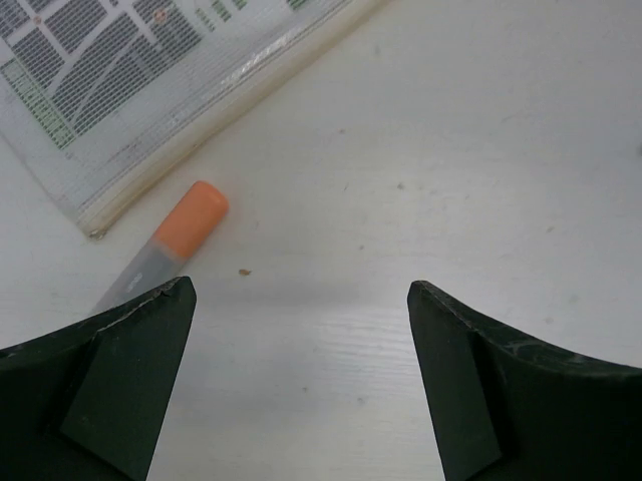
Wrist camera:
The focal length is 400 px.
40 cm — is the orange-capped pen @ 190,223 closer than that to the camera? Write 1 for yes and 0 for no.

1

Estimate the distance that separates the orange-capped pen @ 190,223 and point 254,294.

approximately 5.6 cm

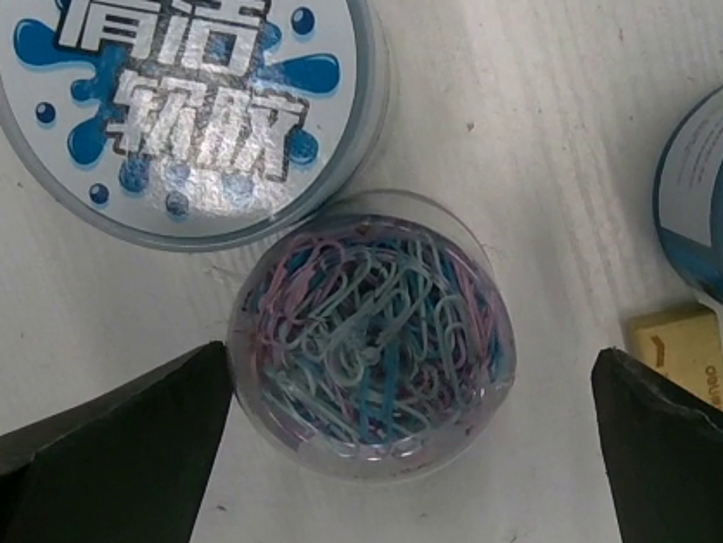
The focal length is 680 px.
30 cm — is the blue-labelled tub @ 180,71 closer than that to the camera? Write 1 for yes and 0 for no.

1

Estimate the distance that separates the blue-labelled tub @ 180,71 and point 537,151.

approximately 9.8 cm

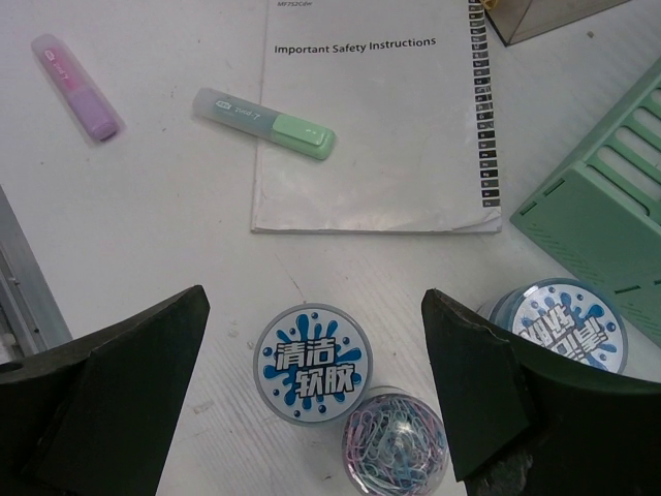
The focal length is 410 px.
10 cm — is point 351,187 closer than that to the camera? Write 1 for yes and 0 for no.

0

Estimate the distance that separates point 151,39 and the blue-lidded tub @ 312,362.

approximately 31.9 cm

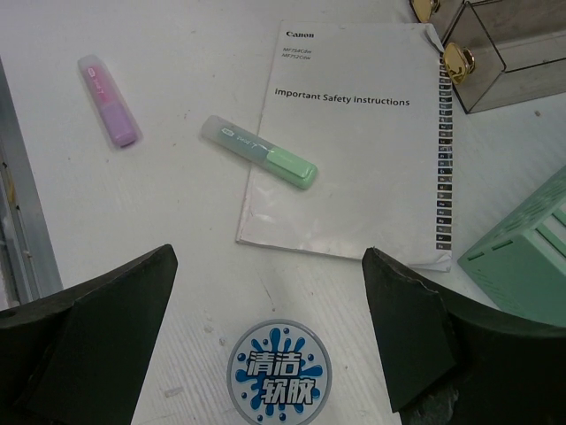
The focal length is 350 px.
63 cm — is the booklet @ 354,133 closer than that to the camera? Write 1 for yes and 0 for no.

1

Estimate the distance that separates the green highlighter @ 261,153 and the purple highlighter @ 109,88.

approximately 17.5 cm

